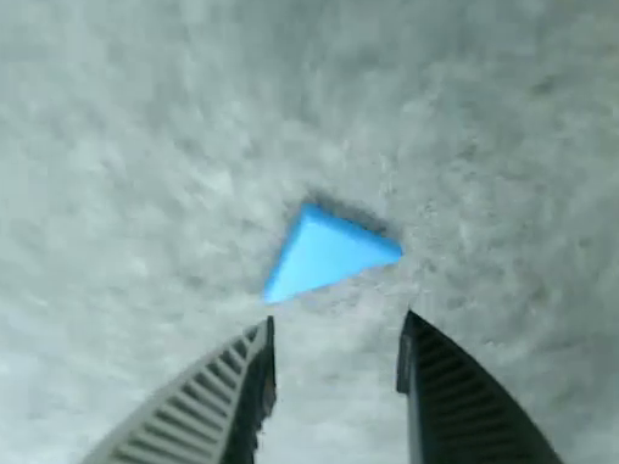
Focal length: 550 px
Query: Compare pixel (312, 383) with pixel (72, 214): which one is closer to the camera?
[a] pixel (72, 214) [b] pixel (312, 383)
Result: [a] pixel (72, 214)
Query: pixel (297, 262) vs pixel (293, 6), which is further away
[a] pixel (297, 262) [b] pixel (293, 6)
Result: [a] pixel (297, 262)
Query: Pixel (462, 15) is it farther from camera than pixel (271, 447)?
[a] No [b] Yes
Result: [a] No
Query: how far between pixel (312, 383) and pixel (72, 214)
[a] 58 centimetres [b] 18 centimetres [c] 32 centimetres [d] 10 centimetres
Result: [d] 10 centimetres
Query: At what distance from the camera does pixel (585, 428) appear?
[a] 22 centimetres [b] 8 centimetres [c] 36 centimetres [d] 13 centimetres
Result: [a] 22 centimetres
